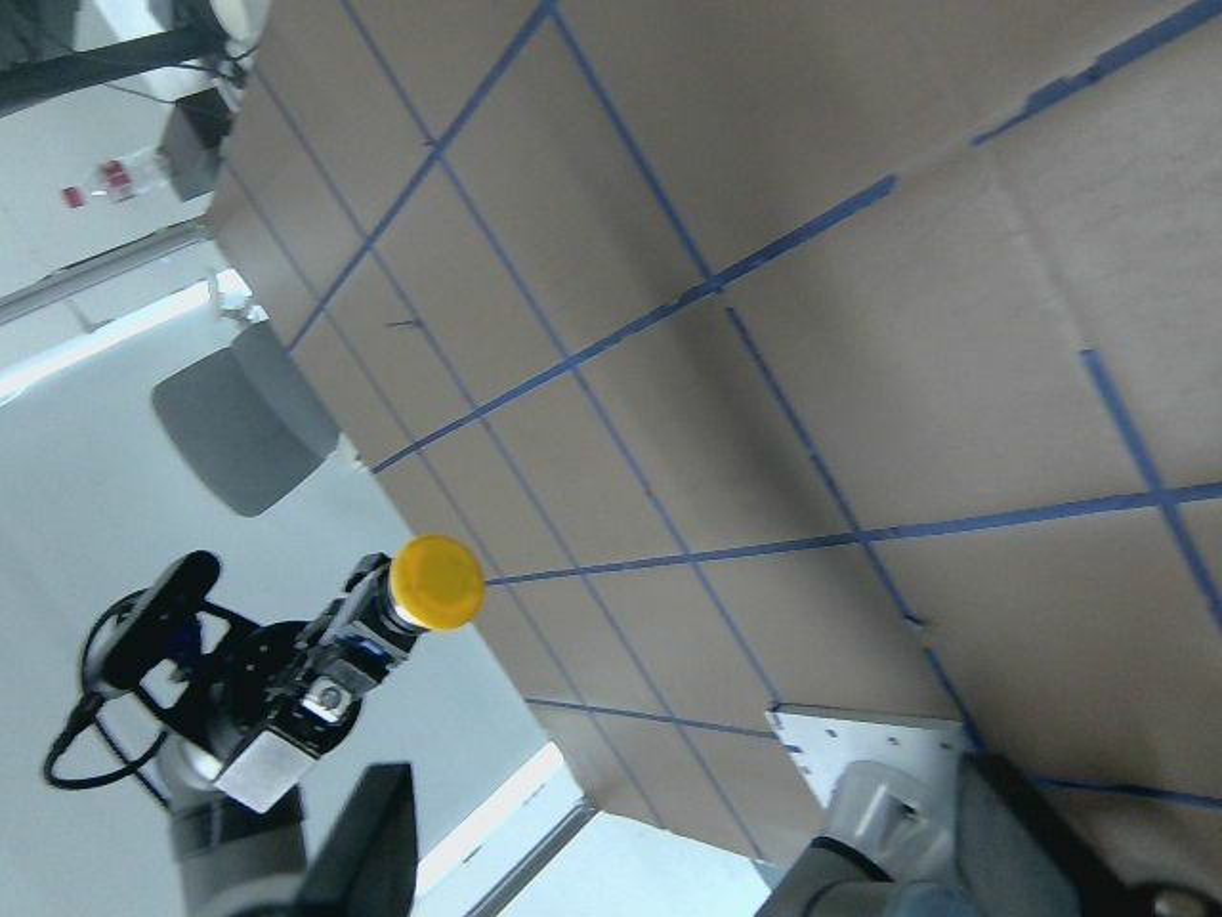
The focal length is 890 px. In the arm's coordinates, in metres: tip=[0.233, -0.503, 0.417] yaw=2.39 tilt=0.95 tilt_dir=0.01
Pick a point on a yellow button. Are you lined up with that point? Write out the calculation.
Yellow button: pixel (434, 572)
Spot straight below the gripper: right of the picture
Error right in the picture ≈ -0.246 m
Error up in the picture ≈ -0.196 m
Picture right, in the arm's axes = (cos(yaw), sin(yaw)) = (cos(2.39), sin(2.39)) = (-0.731, 0.683)
Picture up, in the arm's axes = (-sin(yaw), cos(yaw)) = (-0.683, -0.731)
Move = error right × picture right + error up × picture up = -0.246 × (-0.731, 0.683) + (-0.196) × (-0.683, -0.731) = (0.314, -0.025) m
Target = tip + move = (0.233, -0.503) + (0.314, -0.025) = (0.547, -0.528) m
Distance to move = √(0.314² + (-0.025)²) = 0.315 m
Lined up (within 0.02 m)? 0.315 ≥ 0.02, so no
